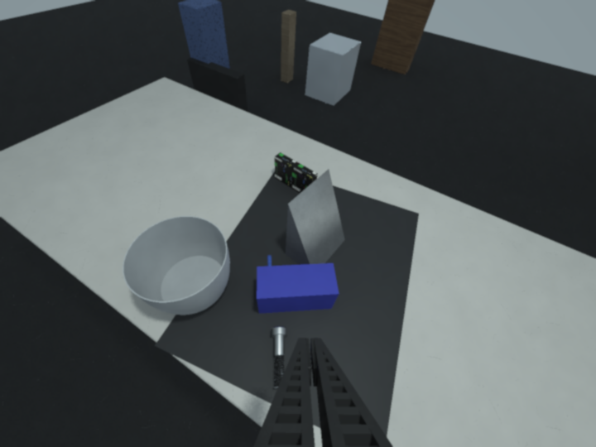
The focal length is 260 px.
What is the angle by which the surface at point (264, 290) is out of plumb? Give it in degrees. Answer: 90
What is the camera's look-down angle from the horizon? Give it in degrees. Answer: 53
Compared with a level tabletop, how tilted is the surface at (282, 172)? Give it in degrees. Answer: 90
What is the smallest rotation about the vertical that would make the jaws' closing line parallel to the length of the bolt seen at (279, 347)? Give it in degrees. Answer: 87
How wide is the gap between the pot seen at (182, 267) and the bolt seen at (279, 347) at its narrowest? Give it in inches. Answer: 3.8
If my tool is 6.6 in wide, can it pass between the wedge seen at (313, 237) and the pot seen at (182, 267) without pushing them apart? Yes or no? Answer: no
